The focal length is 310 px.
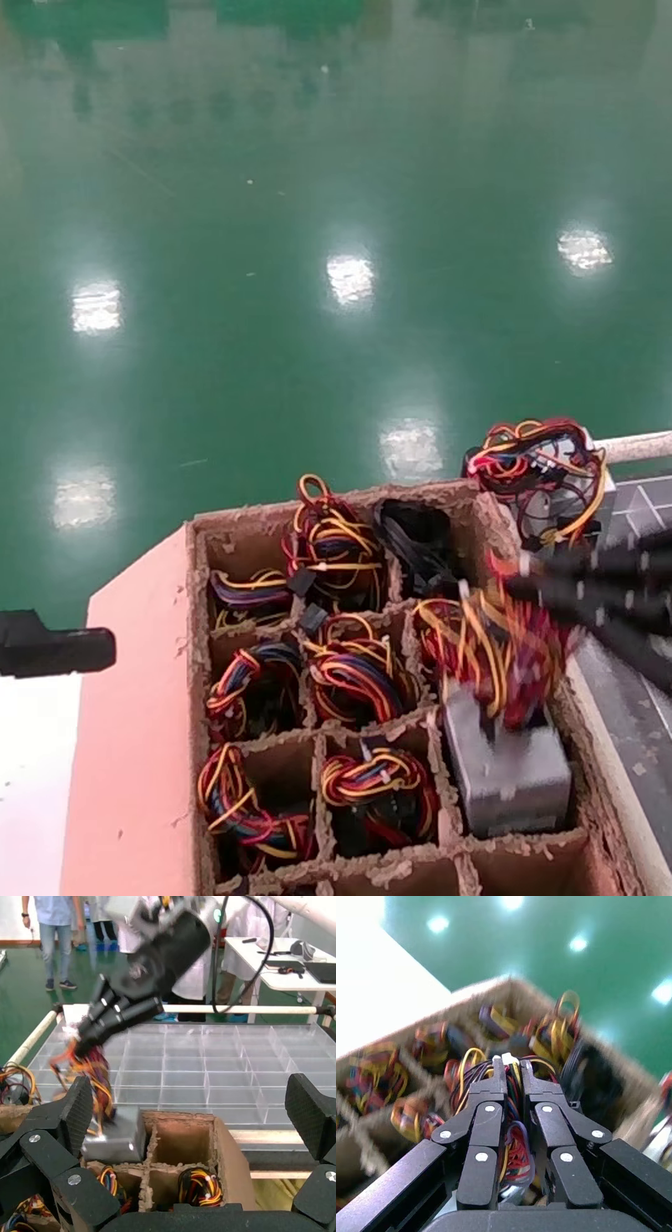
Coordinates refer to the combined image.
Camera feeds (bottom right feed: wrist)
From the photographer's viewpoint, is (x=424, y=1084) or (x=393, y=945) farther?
(x=393, y=945)

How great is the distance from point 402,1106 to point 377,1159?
0.055 m

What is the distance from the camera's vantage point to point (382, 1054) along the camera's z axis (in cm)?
34.1

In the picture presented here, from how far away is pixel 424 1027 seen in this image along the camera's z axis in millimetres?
376

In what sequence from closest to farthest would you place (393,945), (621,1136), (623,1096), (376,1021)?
(621,1136), (623,1096), (376,1021), (393,945)

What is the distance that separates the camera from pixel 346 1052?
33.4 cm

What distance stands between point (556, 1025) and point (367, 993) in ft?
1.875

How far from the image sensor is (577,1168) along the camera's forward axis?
0.085 meters

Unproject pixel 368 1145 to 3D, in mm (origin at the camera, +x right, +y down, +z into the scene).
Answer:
(-135, 81, 298)

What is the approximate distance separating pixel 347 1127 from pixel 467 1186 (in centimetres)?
27.5

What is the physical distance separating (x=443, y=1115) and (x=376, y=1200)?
0.866 feet

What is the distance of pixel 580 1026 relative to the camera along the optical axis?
39.7cm

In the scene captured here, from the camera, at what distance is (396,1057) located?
0.354 meters

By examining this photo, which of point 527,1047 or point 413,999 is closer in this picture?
point 527,1047

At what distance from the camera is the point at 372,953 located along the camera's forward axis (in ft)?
2.783

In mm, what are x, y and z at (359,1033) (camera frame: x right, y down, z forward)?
(-328, -71, 678)

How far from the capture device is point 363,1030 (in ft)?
2.240

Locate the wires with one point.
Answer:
(511,1151)
